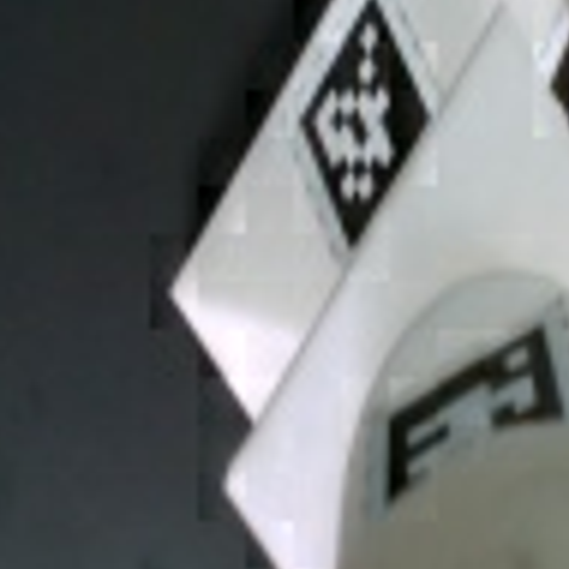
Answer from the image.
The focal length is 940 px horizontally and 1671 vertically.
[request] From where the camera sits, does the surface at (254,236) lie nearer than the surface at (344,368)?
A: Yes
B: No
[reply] B
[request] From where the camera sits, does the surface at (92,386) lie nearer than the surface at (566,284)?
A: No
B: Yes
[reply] A
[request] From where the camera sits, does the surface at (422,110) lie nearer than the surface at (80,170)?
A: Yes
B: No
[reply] A
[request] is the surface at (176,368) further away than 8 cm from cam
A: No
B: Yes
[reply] B
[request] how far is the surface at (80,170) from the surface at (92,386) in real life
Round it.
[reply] 3 cm
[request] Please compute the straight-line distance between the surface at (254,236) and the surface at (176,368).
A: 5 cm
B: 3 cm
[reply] B
